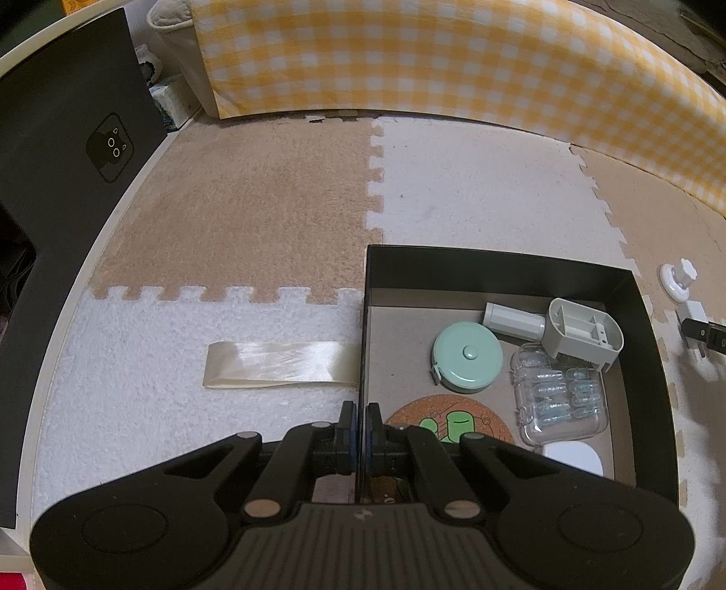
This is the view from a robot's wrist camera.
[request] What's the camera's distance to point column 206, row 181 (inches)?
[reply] Maybe 13.3 in.
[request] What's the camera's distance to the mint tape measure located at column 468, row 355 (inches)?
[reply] Maybe 8.7 in.
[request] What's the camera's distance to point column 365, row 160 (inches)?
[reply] Maybe 13.5 in.
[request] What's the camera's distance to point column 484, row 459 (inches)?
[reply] Maybe 3.0 in.
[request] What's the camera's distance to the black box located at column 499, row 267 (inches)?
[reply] Maybe 8.1 in.
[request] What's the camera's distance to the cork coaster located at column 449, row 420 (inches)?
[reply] Maybe 8.1 in.
